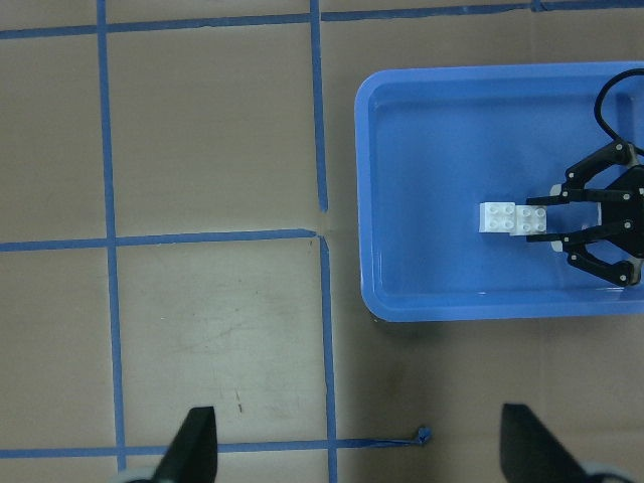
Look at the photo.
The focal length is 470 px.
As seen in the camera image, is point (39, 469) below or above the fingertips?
Below
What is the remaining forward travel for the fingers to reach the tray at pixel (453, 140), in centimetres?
Approximately 37.3 centimeters
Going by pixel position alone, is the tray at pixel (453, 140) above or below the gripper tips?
Above
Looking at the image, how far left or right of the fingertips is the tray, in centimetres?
Right by 13.1 centimeters
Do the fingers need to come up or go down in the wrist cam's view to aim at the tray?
Up
